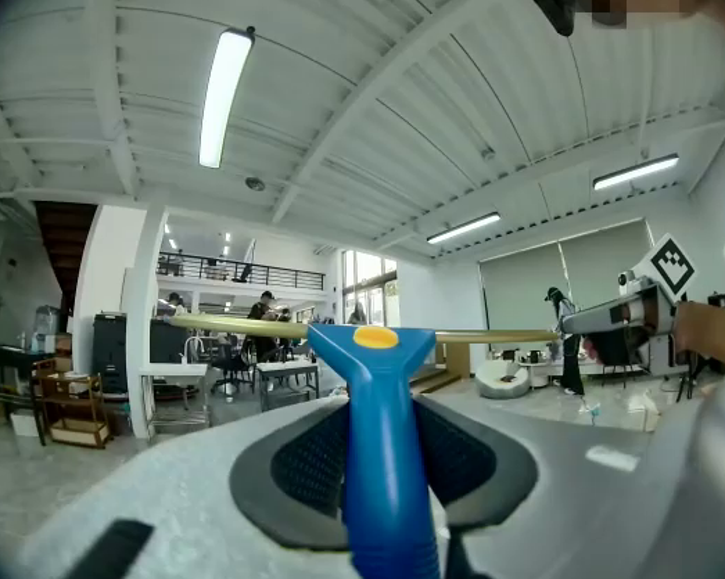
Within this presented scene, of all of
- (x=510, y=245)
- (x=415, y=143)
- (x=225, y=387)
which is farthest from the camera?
(x=510, y=245)

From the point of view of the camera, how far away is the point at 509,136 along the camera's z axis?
154.2cm

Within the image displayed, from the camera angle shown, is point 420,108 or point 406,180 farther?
point 406,180

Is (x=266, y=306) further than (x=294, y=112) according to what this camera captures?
Yes

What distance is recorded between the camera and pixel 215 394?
252.3cm

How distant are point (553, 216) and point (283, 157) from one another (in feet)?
14.610

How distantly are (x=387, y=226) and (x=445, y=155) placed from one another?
5.602 feet

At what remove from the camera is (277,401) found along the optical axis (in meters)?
2.542

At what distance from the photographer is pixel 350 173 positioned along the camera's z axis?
2263mm

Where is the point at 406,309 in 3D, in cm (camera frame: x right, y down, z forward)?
(125.6, 56.9, 582.6)

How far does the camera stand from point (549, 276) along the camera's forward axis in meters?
3.333

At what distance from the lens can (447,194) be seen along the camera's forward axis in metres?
2.626

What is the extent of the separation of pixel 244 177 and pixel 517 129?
117.22 inches

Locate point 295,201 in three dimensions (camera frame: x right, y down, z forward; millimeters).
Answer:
(-926, -1218, 2741)

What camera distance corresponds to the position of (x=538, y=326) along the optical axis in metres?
3.469

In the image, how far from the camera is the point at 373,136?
1743mm

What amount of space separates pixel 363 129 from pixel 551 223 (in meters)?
3.899
